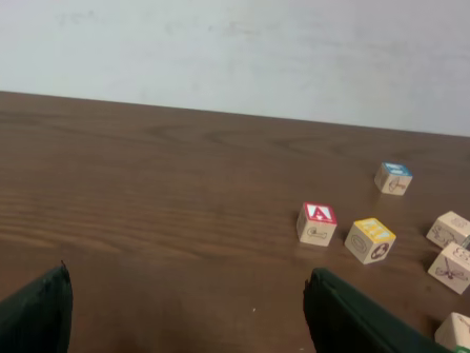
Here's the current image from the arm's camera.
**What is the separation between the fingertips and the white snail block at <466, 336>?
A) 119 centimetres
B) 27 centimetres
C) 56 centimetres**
B

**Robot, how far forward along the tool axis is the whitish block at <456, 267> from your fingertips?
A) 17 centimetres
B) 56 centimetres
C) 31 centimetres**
A

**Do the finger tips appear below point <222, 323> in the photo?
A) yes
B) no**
B

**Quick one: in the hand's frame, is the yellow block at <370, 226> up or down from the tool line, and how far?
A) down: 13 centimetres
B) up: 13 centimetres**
A

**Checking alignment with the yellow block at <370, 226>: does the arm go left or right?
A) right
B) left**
A

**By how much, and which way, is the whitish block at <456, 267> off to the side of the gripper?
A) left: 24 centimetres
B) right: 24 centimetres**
B

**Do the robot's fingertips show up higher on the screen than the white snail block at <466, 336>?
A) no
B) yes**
B

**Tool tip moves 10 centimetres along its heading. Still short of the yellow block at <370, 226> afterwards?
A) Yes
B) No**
A

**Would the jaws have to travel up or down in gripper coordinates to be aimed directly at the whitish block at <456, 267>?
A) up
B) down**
B

